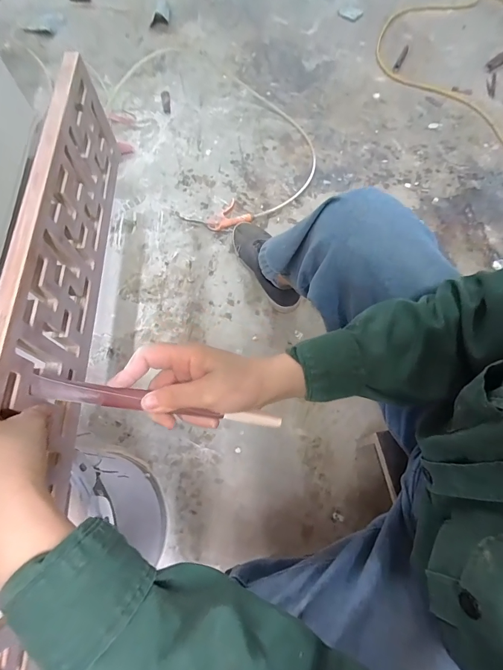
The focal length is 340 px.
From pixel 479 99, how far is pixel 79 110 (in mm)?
1316

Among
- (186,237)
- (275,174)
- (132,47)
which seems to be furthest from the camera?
(132,47)

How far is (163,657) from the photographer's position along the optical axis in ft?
0.579

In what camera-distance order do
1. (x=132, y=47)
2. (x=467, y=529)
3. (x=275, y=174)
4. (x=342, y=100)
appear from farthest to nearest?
1. (x=132, y=47)
2. (x=342, y=100)
3. (x=275, y=174)
4. (x=467, y=529)

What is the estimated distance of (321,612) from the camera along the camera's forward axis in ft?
0.986

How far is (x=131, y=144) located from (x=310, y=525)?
1.130m

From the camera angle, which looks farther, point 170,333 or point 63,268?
point 170,333

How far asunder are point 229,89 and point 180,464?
1169 millimetres

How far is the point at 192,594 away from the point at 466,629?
0.606 feet

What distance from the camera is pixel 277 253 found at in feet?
1.719

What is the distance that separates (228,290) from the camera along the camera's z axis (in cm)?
84.9

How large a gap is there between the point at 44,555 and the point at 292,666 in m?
0.166

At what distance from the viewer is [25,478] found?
19.9 centimetres

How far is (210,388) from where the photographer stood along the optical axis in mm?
288

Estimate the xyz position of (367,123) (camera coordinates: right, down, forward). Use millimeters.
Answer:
(363, -664, 1068)

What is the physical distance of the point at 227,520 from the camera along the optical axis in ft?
2.200

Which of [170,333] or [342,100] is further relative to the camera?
[342,100]

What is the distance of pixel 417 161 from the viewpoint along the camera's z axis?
1015 millimetres

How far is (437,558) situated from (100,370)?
0.705 meters

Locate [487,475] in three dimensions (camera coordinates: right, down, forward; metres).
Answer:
(0.184, 0.109, 0.266)

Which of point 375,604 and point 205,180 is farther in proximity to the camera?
point 205,180

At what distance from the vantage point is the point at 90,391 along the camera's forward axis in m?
0.296

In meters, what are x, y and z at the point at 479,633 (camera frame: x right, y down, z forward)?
(0.145, 0.190, 0.217)
